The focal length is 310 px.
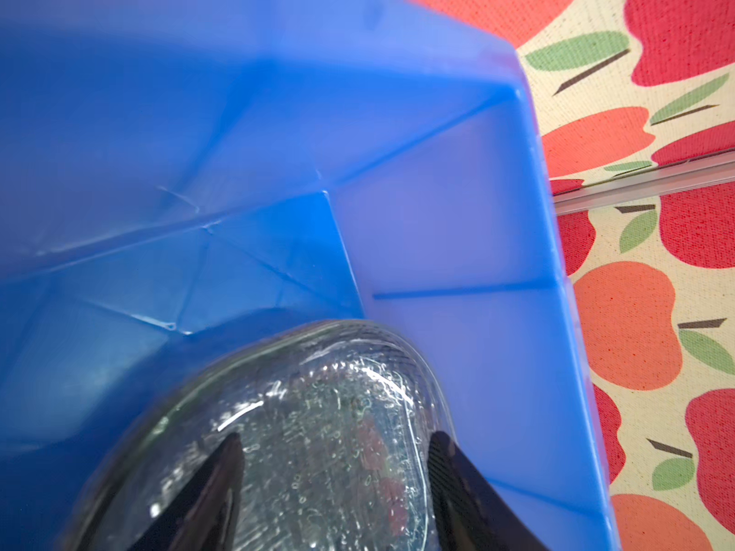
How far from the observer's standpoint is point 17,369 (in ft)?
0.237

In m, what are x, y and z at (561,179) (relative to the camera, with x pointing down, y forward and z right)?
(-0.134, 0.483, 0.284)

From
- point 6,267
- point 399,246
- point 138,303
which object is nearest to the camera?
point 6,267

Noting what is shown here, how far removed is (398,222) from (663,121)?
0.370 m

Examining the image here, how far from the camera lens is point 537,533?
0.153 m

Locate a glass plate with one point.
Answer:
[309,430]

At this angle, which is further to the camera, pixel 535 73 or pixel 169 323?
pixel 535 73

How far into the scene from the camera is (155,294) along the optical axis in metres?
0.098

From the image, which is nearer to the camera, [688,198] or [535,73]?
[535,73]

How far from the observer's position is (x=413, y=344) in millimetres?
157

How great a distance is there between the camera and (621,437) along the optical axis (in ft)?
1.780

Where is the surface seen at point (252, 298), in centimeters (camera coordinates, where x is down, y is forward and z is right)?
(0.9, 12.5, -4.8)

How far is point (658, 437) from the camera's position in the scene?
0.515 m

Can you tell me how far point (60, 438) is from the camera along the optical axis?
7.8 centimetres

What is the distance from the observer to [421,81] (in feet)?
0.235

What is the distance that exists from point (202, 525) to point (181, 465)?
30mm

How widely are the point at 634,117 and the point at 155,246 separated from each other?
0.419 meters

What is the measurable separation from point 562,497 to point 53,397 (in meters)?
0.188
